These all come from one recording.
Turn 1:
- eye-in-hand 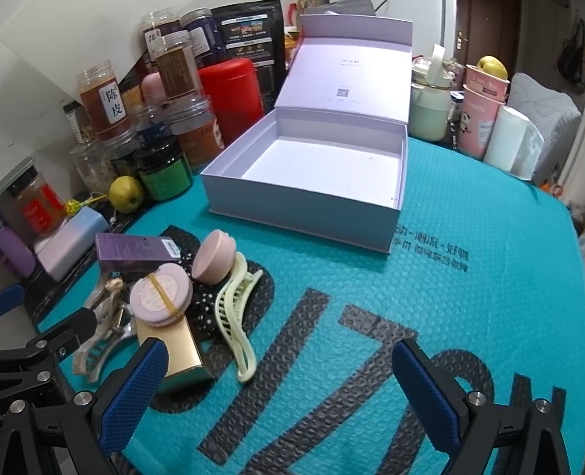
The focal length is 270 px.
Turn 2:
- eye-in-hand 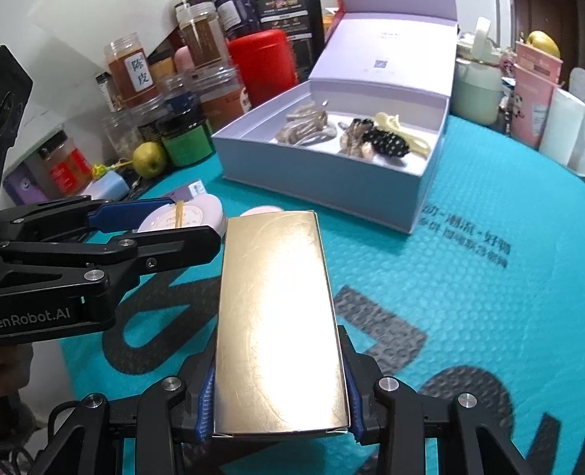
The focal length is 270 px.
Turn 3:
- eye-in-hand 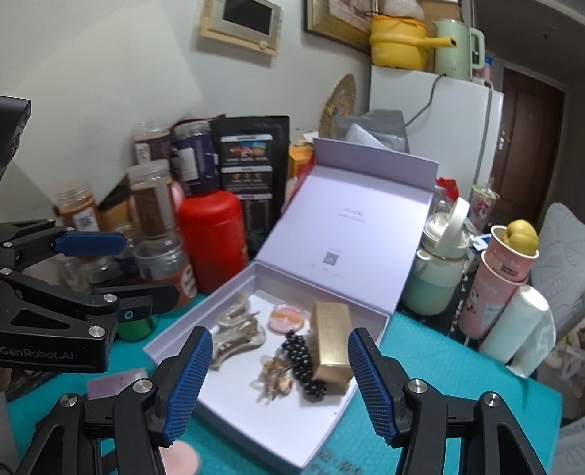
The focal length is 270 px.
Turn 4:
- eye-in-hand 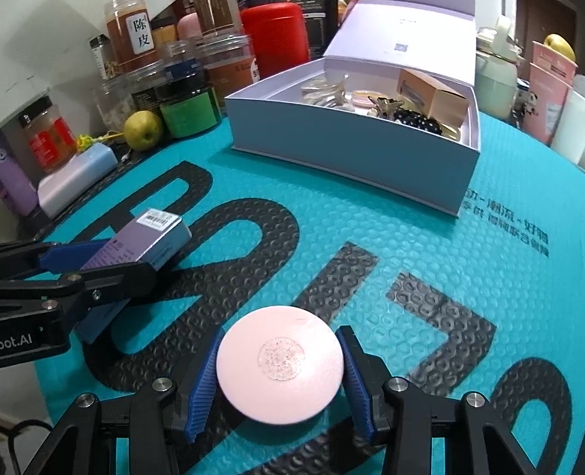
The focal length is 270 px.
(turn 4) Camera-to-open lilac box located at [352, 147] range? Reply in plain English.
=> Estimated at 19.8 cm.
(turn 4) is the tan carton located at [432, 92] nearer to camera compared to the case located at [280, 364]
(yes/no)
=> No
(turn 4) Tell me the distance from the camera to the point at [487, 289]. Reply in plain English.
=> Around 13.8 cm.
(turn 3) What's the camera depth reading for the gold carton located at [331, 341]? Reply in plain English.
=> 28.6 cm or so.
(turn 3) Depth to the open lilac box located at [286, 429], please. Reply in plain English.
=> Looks like 24.5 cm.
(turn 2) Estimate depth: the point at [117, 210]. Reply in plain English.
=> Approximately 14.1 cm.
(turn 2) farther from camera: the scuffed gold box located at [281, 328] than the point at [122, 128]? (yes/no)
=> No
